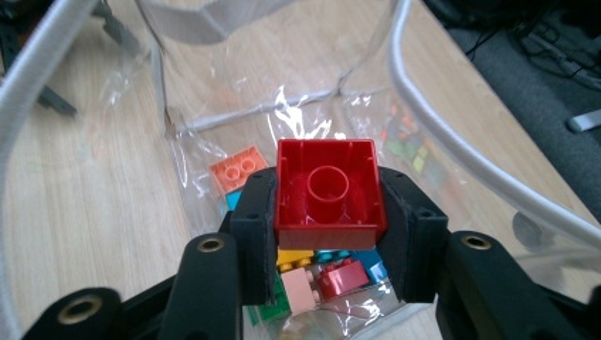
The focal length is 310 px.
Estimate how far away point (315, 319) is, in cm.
25.7
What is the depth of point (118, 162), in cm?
28.7
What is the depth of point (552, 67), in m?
1.512
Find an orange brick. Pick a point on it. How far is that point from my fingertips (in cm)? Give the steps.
Where the fingertips would meet: pixel (324, 193), depth: about 11.2 cm
Orange brick: pixel (237, 170), depth: about 27.8 cm
Ahead = object depth - fingertip depth = 27.8 - 11.2 = 16.6 cm
Right of the fingertips: about -6.5 cm
Down from the fingertips: about -0.9 cm
Distance = sqrt(ahead^2 + right^2 + down^2) = sqrt(16.6^2 + (-6.5)^2 + (-0.9)^2) = 17.8 cm
